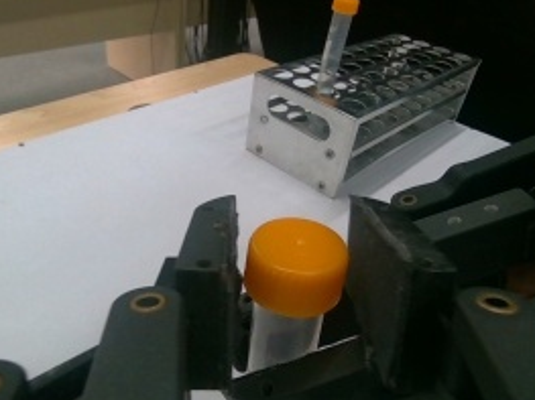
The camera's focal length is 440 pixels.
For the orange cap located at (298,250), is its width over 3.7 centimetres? No.
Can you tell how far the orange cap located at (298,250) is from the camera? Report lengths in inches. About 3.6 inches.
